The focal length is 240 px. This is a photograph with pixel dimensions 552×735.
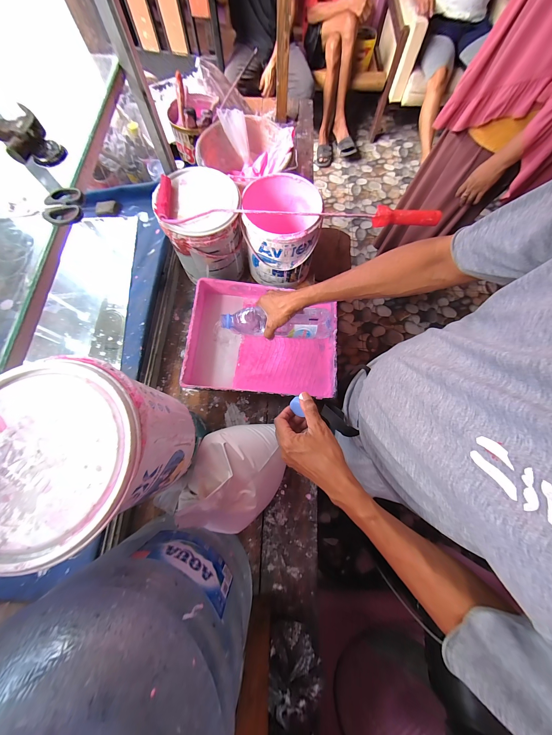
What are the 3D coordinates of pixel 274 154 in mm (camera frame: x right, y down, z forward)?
(-5, -565, 633)

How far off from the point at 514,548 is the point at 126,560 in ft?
1.278

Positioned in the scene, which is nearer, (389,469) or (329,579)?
(389,469)

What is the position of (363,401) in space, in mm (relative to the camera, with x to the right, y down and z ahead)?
(136, 54, 373)

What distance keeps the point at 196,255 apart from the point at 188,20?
1964mm

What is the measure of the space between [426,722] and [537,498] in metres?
0.586

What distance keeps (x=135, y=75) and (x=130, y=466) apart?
28.10 inches

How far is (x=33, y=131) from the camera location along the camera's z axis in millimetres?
365

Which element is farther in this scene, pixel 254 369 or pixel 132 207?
pixel 132 207

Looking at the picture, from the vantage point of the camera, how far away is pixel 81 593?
227 millimetres

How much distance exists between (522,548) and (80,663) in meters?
0.322

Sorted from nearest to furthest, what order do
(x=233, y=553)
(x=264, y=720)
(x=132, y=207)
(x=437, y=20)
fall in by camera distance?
(x=264, y=720) < (x=233, y=553) < (x=132, y=207) < (x=437, y=20)

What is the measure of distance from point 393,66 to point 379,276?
2402mm

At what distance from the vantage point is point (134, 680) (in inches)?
7.02

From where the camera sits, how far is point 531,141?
0.638m

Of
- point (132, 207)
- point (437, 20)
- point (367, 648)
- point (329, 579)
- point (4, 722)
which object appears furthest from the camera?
point (437, 20)

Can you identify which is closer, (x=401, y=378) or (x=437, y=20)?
(x=401, y=378)

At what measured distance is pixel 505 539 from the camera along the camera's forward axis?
0.166m

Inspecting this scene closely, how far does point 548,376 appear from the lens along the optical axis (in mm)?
168

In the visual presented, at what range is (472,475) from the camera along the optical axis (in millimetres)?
199

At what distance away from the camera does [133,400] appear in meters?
0.240

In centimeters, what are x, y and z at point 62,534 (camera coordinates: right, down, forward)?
(-18.1, 14.2, 20.2)

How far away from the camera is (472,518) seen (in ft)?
0.631
